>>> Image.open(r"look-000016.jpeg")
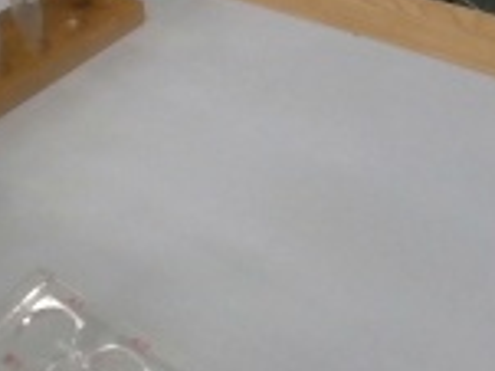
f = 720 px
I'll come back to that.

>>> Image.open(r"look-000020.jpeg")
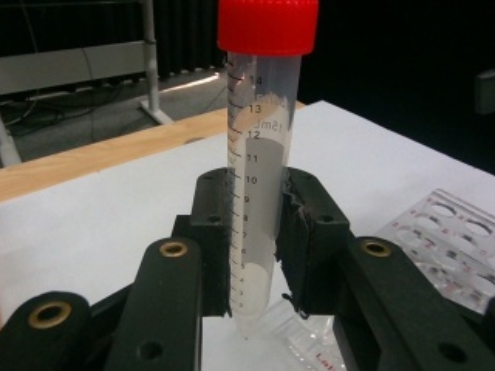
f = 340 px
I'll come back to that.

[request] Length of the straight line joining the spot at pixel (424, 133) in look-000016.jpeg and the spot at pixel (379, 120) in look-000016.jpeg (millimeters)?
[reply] about 24 mm
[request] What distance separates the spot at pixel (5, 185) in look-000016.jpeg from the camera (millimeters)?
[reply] about 336 mm
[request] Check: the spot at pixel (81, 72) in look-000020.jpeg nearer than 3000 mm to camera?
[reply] yes
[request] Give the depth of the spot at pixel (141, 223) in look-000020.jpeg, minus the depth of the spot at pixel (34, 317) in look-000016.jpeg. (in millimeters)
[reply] 117 mm
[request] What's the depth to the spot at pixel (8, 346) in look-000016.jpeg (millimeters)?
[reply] about 187 mm
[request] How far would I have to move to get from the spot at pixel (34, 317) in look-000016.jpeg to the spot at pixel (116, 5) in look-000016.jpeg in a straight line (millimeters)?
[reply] about 281 mm
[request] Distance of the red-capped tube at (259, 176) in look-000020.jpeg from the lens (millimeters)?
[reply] about 79 mm
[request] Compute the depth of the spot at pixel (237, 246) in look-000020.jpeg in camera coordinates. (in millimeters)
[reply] about 92 mm
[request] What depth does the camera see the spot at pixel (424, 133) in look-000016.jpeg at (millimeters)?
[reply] about 362 mm
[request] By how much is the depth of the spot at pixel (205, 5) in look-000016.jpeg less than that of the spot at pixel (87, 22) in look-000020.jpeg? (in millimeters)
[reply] 1264 mm
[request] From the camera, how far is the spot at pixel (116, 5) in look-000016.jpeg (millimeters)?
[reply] about 433 mm
